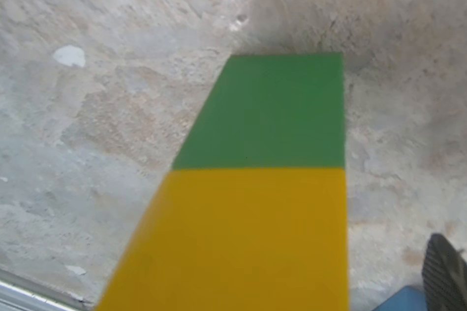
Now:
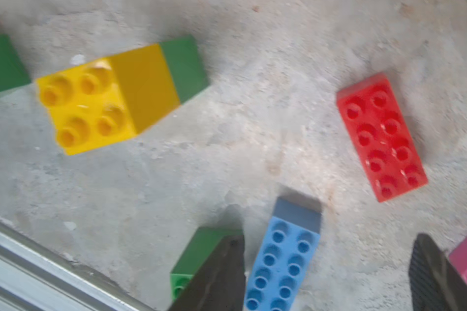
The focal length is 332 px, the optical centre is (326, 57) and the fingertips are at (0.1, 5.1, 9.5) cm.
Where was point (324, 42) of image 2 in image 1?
out of view
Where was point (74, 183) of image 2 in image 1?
[78, 229]
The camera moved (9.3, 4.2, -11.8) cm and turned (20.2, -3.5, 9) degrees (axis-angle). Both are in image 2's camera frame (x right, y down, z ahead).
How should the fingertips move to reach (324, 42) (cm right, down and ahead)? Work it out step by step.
In image 1: out of view, so can't triangulate
Depth ≈ 20.1 cm
Right of the camera = (x - centre x) × depth / focal length = (324 - 326) × 20.1 / 332 = -0.1 cm
Down from the camera = (y - centre y) × depth / focal length = (42 - 57) × 20.1 / 332 = -0.9 cm
Offset = (right, down, depth) - fingertips = (-0.1, -0.9, 20.1) - (0.1, 5.1, 9.5) = (-0.2, -6.0, 10.6) cm
Between the fingers? no
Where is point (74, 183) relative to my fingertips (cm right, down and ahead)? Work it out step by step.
In image 1: (78, 229)
Lens distortion: small
Corrected for the turn = (78, 229) rotated by (-20.2, 3.5, -9) degrees = (81, 457)
Shift in y = 457 - 183 = 274 px
Pixels from centre = 457 - 57 = 400 px
Depth = (focal length × move down - pixels from centre × move ahead) / shift = (332 × 4.2 - 400 × (-11.8)) / 274 = (1394.4 - (-4720)) / 274 = 6114.4 / 274 = 22.3 cm
Right of the camera ≈ -17.0 cm
Down from the camera ≈ 7.9 cm
Offset = (right, down, depth) - fingertips = (-17.0, 7.9, 22.3) - (0.1, 5.1, 9.5) = (-17.1, 2.8, 12.8) cm
Between the fingers? no
